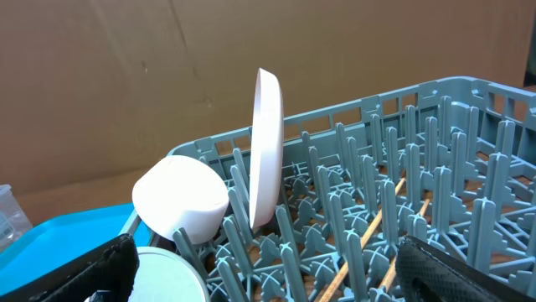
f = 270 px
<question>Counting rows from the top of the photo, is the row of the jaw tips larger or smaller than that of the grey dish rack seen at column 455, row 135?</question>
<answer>larger</answer>
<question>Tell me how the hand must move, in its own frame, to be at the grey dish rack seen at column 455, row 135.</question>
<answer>right: 20.9 cm, down: 3.8 cm, forward: 20.9 cm</answer>
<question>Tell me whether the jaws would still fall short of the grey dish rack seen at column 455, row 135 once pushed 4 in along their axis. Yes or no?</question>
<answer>yes</answer>
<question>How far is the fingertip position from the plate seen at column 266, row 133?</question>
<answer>15.5 cm</answer>
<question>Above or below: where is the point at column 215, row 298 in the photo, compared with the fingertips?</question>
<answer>below</answer>
